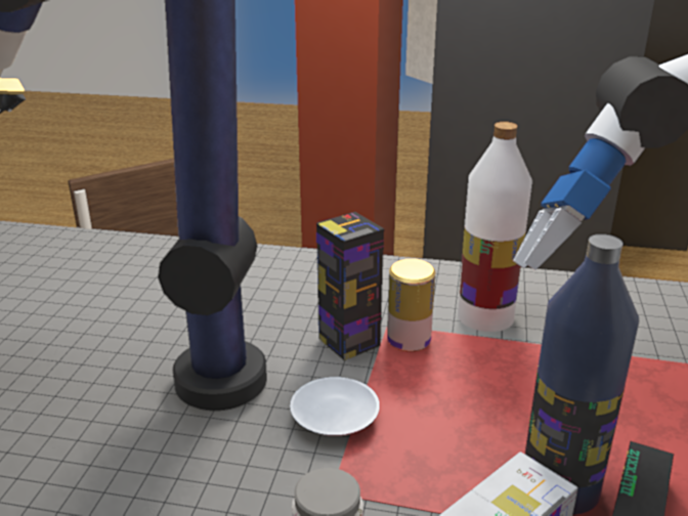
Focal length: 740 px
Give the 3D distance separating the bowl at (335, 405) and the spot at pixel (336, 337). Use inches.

Approx. 4.8 in

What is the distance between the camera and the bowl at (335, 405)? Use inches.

Approx. 38.0 in

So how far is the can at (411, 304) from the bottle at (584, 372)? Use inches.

Approx. 13.7 in

